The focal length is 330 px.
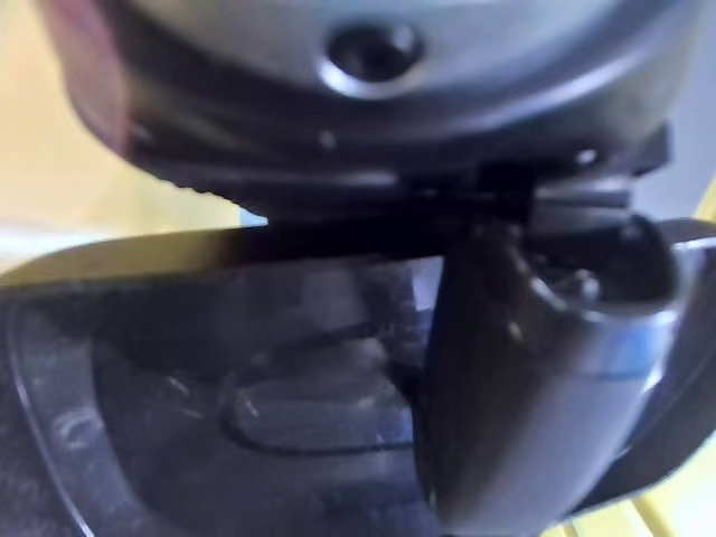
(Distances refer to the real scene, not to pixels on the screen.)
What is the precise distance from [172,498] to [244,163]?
8.5cm

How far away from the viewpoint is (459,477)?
0.06 m

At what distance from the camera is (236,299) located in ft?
0.21

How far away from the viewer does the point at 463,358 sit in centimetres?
5.1

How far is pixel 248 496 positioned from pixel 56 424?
0.05 metres

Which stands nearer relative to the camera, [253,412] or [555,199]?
[555,199]

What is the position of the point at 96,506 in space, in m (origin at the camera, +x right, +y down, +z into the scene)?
(-0.063, 0.050, 0.075)

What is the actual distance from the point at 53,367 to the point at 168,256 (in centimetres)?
3.0

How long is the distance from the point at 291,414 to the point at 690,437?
0.21 m

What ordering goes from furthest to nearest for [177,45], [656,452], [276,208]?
[656,452]
[276,208]
[177,45]

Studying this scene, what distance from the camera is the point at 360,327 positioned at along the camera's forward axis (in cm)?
7.1

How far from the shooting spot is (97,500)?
0.07 m

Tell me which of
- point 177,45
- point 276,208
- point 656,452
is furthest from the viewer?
point 656,452

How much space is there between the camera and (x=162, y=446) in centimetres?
7.5

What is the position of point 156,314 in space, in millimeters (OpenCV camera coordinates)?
(-40, 5, 62)

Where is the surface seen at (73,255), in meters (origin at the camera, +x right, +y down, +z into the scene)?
(-0.057, -0.006, 0.063)

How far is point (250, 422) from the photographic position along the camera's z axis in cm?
7.7

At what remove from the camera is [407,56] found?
3.7 centimetres

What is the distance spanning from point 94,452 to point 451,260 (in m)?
0.09

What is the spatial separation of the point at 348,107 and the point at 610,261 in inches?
1.48

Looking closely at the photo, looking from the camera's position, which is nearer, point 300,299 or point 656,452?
point 300,299

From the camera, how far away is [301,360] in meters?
0.07

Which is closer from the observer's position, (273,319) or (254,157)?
(254,157)
